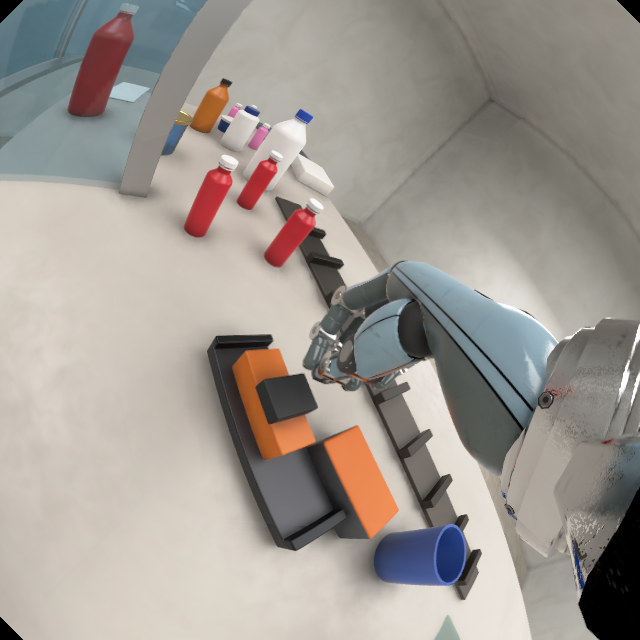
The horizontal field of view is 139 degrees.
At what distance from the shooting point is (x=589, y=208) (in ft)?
5.326

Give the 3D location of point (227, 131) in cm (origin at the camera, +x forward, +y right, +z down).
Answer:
(58.8, -26.6, -54.2)

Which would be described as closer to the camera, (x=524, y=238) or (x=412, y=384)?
(x=412, y=384)

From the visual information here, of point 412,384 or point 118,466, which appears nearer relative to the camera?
point 118,466

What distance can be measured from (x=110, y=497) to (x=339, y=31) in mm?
2951

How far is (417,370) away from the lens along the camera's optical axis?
1.810 ft

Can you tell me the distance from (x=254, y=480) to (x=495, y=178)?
3.714 meters

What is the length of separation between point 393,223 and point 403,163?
0.905 metres

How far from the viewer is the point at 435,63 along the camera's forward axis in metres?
1.715

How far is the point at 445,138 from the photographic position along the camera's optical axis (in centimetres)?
280.4

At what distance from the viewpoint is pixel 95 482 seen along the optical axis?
0.126 meters

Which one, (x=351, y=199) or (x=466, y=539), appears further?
(x=351, y=199)

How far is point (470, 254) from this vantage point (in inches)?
109.51

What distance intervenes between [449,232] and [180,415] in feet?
11.479

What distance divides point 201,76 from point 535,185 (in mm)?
3634

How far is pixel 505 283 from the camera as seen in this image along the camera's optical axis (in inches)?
97.74

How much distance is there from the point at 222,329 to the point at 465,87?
3970mm

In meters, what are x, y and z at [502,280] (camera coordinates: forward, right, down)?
(2.508, 2.108, -0.456)

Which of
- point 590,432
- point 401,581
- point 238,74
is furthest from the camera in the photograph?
point 238,74

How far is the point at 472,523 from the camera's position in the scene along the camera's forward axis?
1.193ft

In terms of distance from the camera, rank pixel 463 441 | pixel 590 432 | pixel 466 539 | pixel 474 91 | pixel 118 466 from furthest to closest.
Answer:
pixel 474 91, pixel 466 539, pixel 118 466, pixel 463 441, pixel 590 432

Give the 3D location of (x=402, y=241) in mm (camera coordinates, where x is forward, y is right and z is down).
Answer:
(3459, 1159, -1103)

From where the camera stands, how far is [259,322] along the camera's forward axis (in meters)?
0.347
